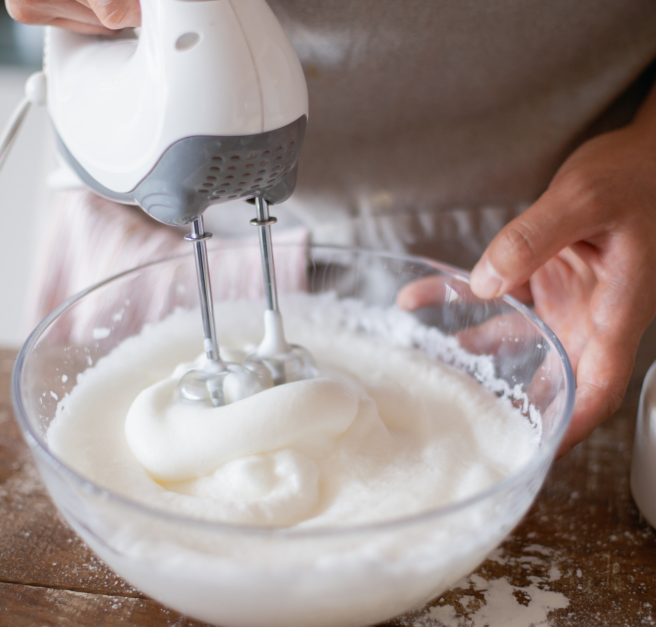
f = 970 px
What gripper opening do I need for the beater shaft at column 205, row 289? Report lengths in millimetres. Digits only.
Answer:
6
